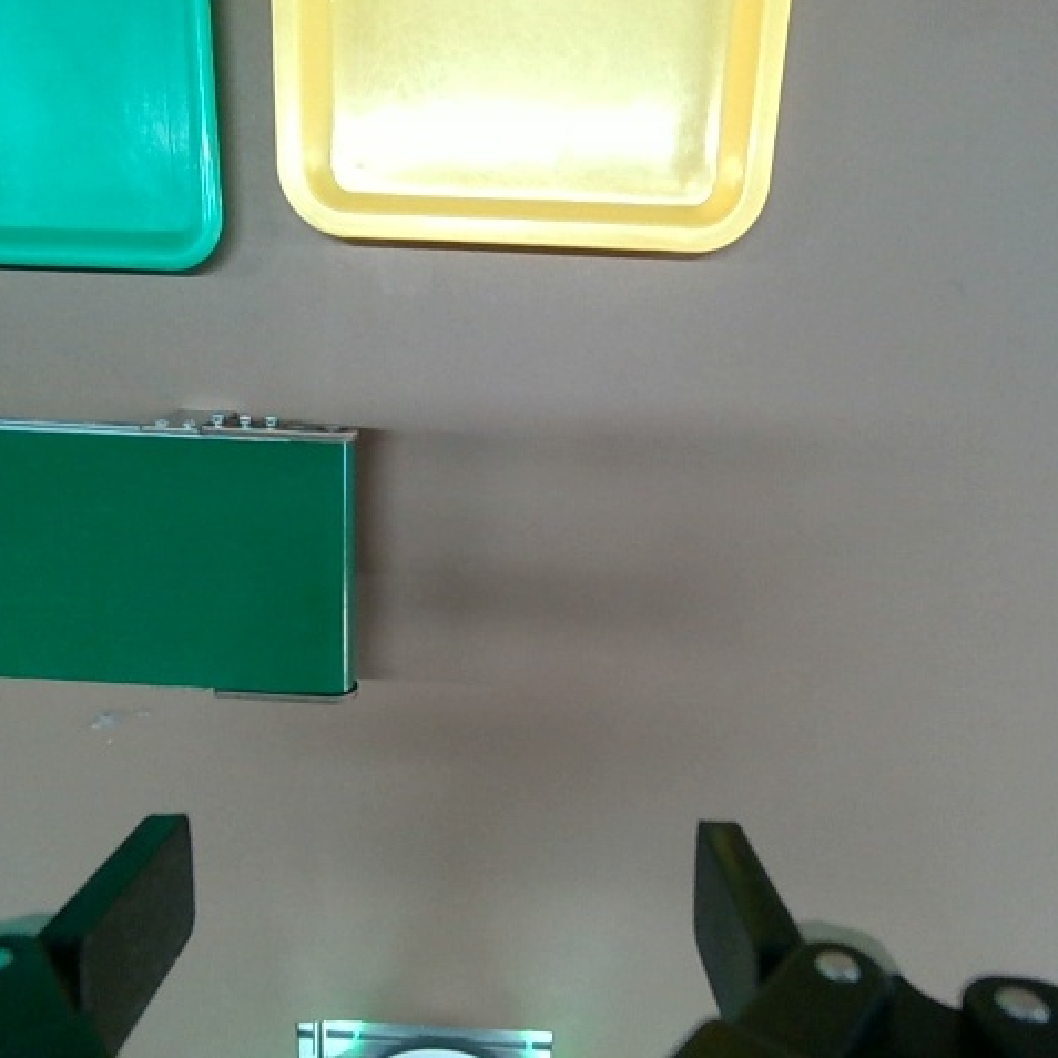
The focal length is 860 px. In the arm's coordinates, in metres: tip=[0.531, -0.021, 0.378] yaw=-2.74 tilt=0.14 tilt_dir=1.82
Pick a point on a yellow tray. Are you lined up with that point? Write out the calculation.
Yellow tray: pixel (560, 120)
Going straight down, the gripper lands at: (497, 469)
Error right in the picture ≈ 0.037 m
Error up in the picture ≈ 0.198 m
Picture right, in the arm's axes = (cos(yaw), sin(yaw)) = (cos(-2.74), sin(-2.74)) = (-0.920, -0.391)
Picture up, in the arm's axes = (-sin(yaw), cos(yaw)) = (0.391, -0.920)
Move = error right · picture right + error up · picture up = 0.037 · (-0.920, -0.391) + 0.198 · (0.391, -0.920) = (0.043, -0.197) m
Target = tip + move = (0.531, -0.021) + (0.043, -0.197) = (0.574, -0.218) m
Length of the move = √(0.043² + (-0.197)²) = 0.202 m
Lined up (within 0.02 m)? 0.202 ≥ 0.02, so no
